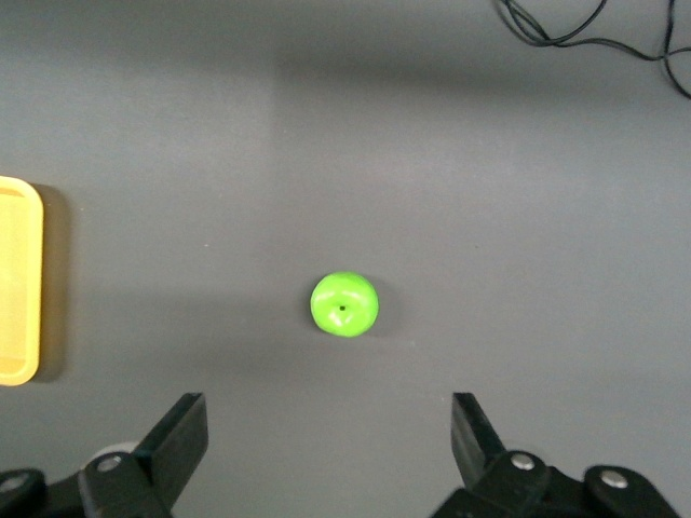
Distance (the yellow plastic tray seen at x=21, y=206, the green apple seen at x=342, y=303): 434 millimeters
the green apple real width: 78 millimeters
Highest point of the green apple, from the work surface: 62 millimeters
